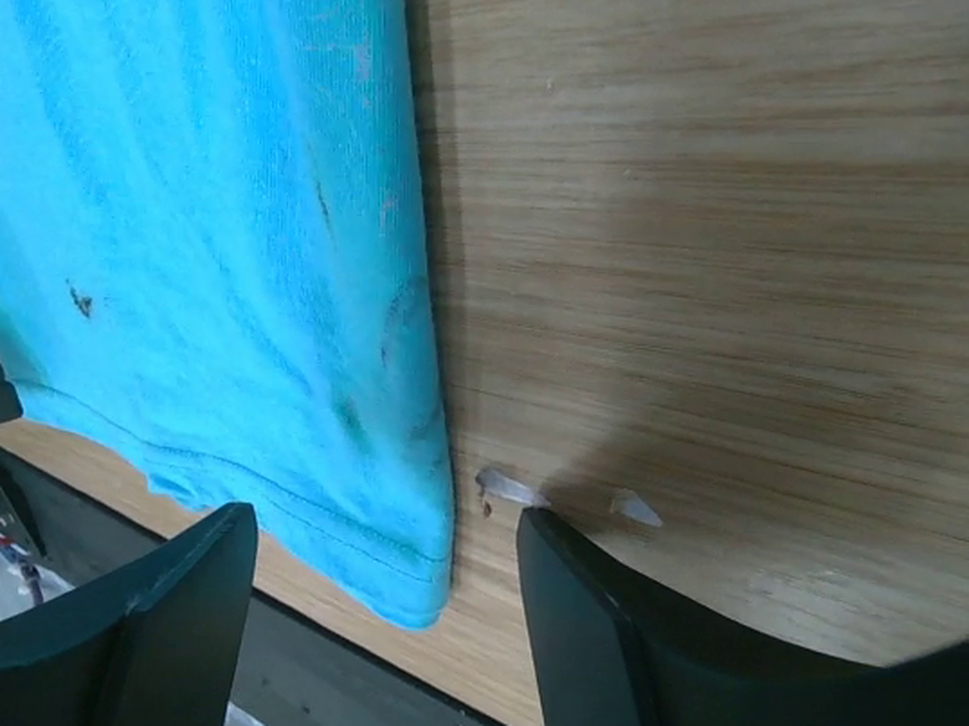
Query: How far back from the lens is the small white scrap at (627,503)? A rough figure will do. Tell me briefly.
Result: About 13 centimeters from the camera.
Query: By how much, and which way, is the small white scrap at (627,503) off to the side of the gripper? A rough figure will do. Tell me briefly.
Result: Approximately 5 centimeters right.
